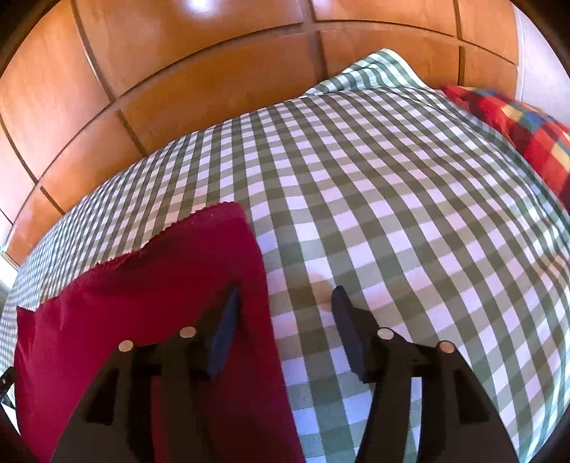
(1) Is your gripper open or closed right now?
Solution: Open
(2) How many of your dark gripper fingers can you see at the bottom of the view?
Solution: You can see two gripper fingers.
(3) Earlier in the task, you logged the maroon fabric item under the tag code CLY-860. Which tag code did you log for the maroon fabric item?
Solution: CLY-860
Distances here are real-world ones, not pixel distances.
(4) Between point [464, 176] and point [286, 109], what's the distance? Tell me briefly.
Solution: Approximately 25.9 centimetres.
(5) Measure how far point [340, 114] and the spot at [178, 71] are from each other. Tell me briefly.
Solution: Approximately 28.8 centimetres.
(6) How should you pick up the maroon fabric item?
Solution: Gently pinch a fold of it
